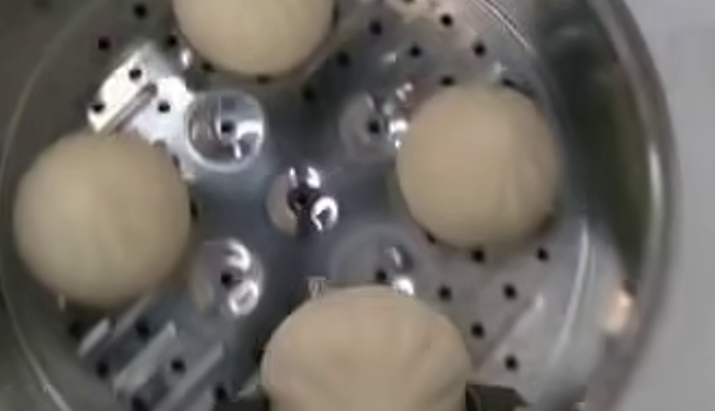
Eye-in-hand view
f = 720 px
**The point at (582, 232) to the point at (591, 145), how far, in cm? Roughly is fine.**
Approximately 4 centimeters.

**How far away does the point at (576, 16) sit from the point where this was shot, in cm? Roughly is fine.**
Approximately 32 centimeters.

**The point at (283, 213) — depth, in cm? Roughly is fine.**
Approximately 35 centimeters.

**At what distance from the camera does the point at (370, 18) appear, in cm? Roughly is fine.**
Approximately 37 centimeters.

**Tell me the distance between the point at (617, 278) and the point at (283, 213). Give it in cm. Roughly is fine.**
Approximately 16 centimeters.

**So how far is the point at (68, 16) from the point at (576, 16), in cm? Roughly is fine.**
Approximately 23 centimeters.

**I'd like the distance from the camera to the point at (591, 145). Give it in cm. Roughly is fine.**
Approximately 32 centimeters.

**I'd like the distance from the camera to the point at (68, 16). Give it in cm. Roughly is fine.**
Approximately 33 centimeters.

